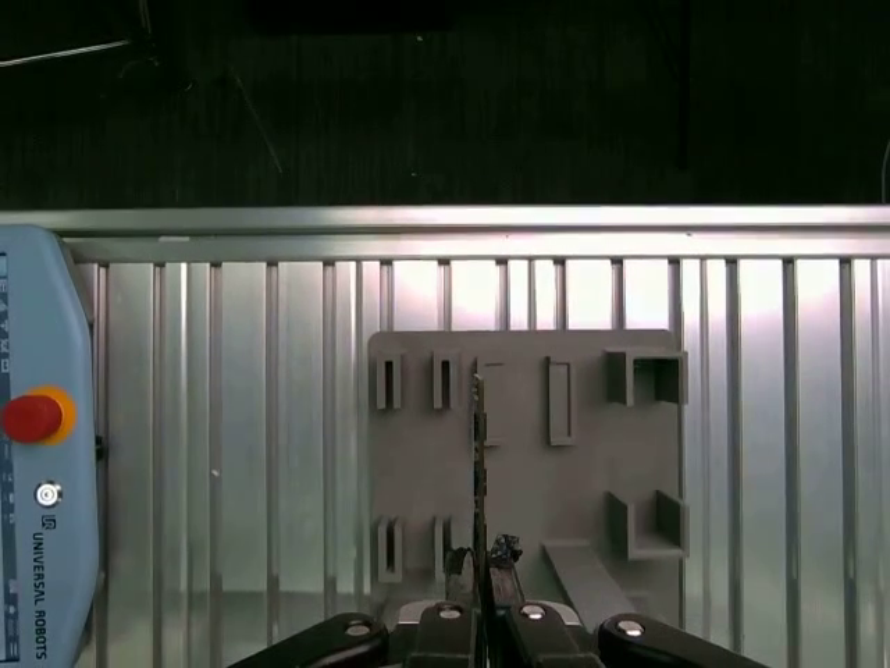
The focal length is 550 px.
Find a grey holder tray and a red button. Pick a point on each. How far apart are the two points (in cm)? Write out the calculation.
Grey holder tray: pixel (581, 404), depth ≈ 37.0 cm
Red button: pixel (32, 416), depth ≈ 32.6 cm
Gap across the image ≈ 33.9 cm
Depth gap = 37.0 - 32.6 = 4.4 cm
Total distance = √(gap across the image² + depth gap²) = √(33.9² + 4.4²) = 34.2 cm
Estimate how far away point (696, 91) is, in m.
1.169
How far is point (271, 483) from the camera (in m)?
0.376
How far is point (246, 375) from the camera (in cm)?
37.7
